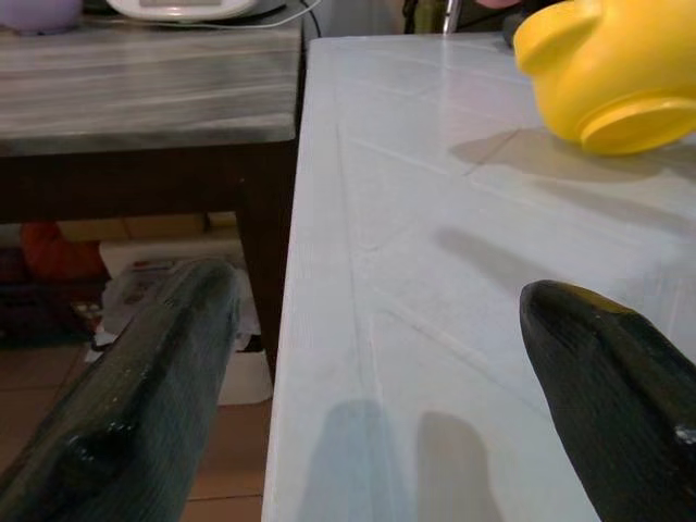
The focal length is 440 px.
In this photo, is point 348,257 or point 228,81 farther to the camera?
point 228,81

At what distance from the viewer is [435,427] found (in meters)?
0.131

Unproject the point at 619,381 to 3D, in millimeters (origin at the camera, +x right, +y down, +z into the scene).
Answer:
(41, 19, 66)

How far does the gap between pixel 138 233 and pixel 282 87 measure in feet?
2.223

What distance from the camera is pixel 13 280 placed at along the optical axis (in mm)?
1010

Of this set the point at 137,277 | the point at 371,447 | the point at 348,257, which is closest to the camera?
the point at 371,447

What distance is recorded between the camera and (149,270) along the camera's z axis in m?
0.915

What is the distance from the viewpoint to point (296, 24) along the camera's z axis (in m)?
0.674

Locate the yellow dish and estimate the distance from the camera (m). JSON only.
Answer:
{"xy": [608, 71], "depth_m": 0.222}

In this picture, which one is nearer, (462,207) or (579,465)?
(579,465)

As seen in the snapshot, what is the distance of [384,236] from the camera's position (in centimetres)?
21.5

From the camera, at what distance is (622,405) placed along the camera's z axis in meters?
0.066

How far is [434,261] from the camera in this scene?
7.77 inches

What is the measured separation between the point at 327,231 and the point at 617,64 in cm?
16.7

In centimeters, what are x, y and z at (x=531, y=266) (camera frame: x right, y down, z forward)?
(7.9, 0.4, 19.1)

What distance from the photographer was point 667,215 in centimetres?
22.1

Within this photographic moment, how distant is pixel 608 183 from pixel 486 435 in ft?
0.614

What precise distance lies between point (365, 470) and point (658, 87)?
0.760 feet
